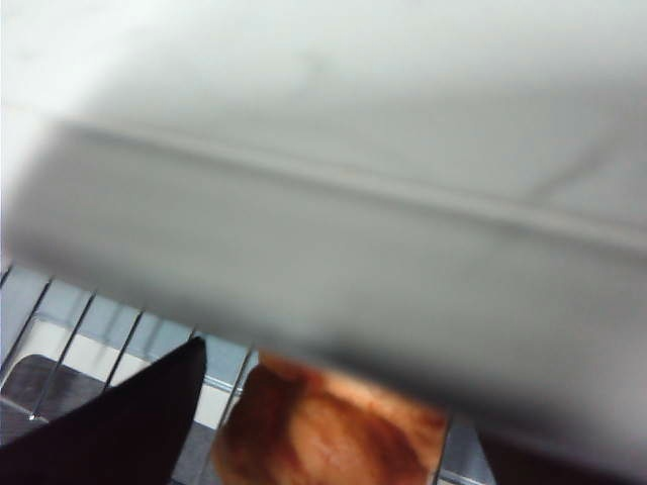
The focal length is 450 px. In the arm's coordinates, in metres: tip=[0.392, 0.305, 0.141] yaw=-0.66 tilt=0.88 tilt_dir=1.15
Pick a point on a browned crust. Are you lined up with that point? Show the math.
Browned crust: at (324, 430)
Going straight down, the gripper lands at: (350, 364)
Error right in the picture ≈ 0.003 m
Error up in the picture ≈ -0.022 m
Picture right, in the arm's axes = (cos(yaw), sin(yaw)) = (cos(-0.66), sin(-0.66)) = (0.790, -0.613)
Picture up, in the arm's axes = (-sin(yaw), cos(yaw)) = (0.613, 0.790)
Move = error right × picture right + error up × picture up = 0.003 × (0.790, -0.613) + (-0.022) × (0.613, 0.790) = (-0.011, -0.019) m
Goal = tip + move = (0.392, 0.305) + (-0.011, -0.019) = (0.381, 0.286) m
Distance to move = √((-0.011)² + (-0.019)²) = 0.022 m
Lined up (within 0.02 m)? 0.022 ≥ 0.02, so no
